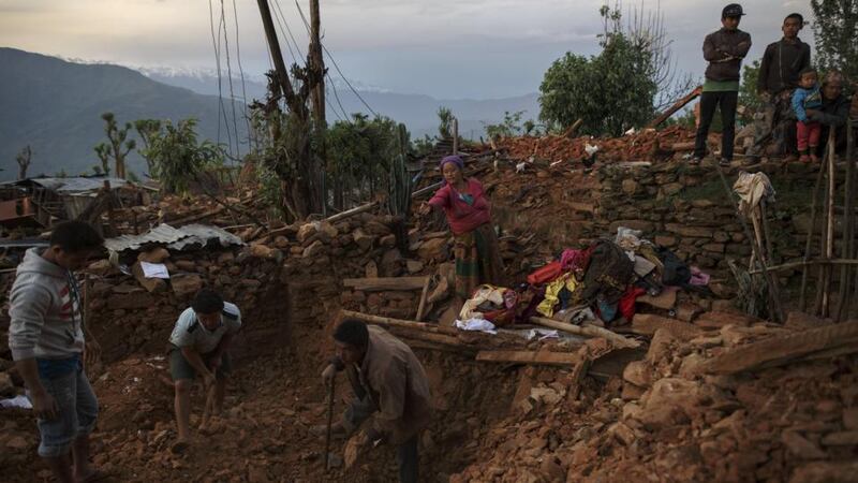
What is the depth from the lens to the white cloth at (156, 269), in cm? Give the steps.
Edges: (141, 269), (168, 270)
Physical size across the line of sight ≈ 29.6 cm
Size in the image = √((168 − 141)² + (270 − 269)²) = 27 px
Focal length ≈ 580 px
Depth = focal length × physical size / size in the image = 580 × 29.6 / 27 = 635.9 cm
